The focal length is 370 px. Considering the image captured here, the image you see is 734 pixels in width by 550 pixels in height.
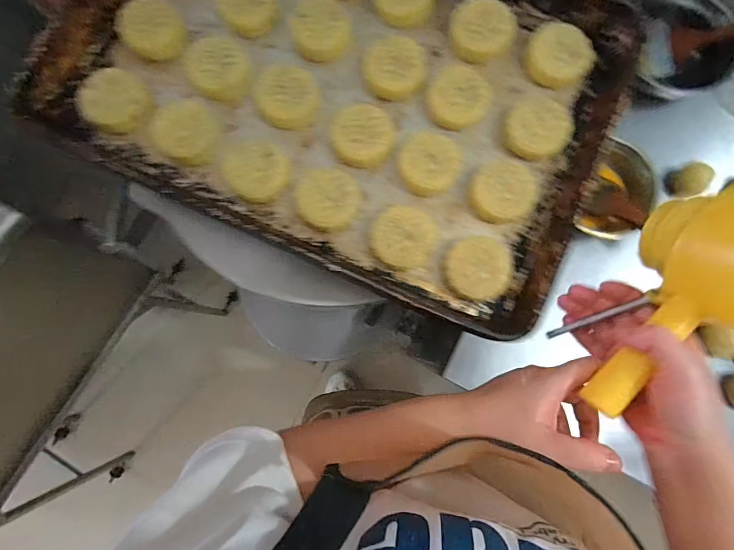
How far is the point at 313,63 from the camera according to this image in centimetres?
43.6

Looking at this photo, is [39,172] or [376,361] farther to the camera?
[376,361]

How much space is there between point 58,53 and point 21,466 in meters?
0.878

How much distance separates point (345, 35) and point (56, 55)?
326mm

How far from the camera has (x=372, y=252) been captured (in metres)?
0.396

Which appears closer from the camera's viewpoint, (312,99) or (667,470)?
(667,470)

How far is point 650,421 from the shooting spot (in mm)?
290

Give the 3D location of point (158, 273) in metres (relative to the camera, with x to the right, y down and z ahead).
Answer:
(-0.563, -0.003, 1.011)

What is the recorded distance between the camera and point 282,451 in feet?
0.991

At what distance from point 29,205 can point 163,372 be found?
32.76 inches

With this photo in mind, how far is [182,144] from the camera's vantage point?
414mm

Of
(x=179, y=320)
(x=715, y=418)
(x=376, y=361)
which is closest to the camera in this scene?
(x=715, y=418)

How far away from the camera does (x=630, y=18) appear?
1.363ft

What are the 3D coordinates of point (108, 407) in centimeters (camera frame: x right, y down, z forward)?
(-91.8, 47.2, 132.7)

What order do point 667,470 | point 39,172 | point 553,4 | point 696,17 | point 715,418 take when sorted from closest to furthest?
point 715,418, point 667,470, point 553,4, point 696,17, point 39,172

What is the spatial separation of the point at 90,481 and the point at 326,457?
4.153 feet

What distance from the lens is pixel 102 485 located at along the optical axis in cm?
118.8

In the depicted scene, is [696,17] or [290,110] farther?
[696,17]

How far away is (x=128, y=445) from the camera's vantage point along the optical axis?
1.388 meters

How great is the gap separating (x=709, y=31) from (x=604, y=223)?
14.56 inches

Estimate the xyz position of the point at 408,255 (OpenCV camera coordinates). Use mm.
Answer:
(43, -20, 385)

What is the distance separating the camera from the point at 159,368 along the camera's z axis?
4.757 ft

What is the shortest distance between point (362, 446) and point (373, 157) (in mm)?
298
